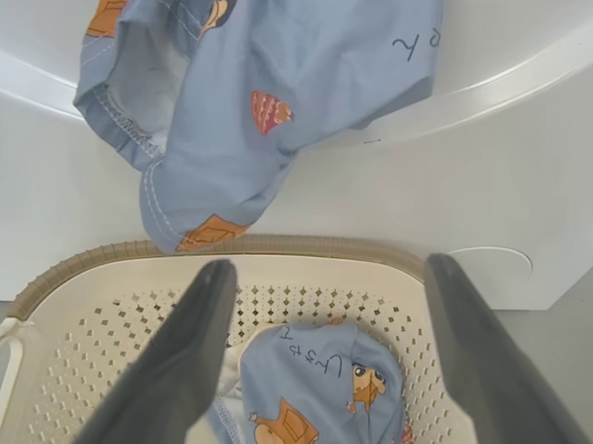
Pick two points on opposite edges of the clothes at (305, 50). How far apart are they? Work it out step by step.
True span ≈ 13.6 cm
Edges: (81, 50), (437, 50)
Apparent span = 437 - 81 = 356 px
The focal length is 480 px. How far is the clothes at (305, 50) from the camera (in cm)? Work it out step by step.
Distance = focal length * true span / apparent span = 480 * 13.6 / 356 = 18.3 cm
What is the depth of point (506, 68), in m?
0.239
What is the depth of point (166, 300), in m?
0.347
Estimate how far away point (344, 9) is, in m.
0.178
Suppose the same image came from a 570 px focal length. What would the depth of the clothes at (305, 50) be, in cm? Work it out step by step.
Distance = focal length * true span / apparent span = 570 * 13.6 / 356 = 21.8 cm
